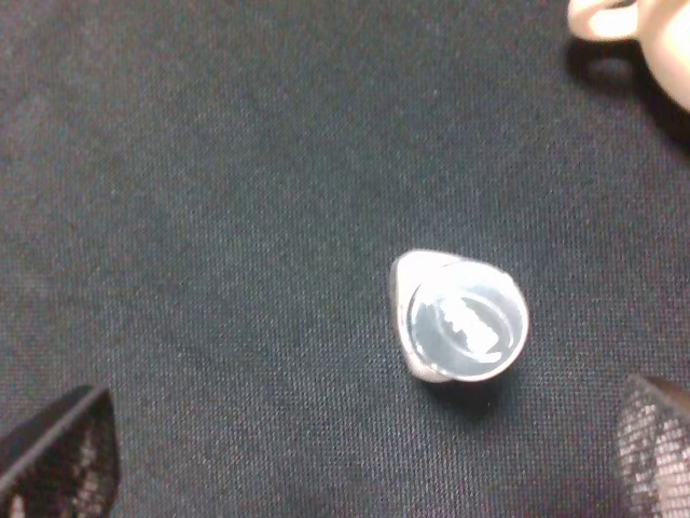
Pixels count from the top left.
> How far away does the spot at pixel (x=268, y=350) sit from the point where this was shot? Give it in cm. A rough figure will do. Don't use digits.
Twenty-five centimetres.
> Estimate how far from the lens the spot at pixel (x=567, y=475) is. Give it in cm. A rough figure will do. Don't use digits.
Twenty-five centimetres.
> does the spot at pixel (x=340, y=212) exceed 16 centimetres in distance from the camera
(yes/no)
Yes.
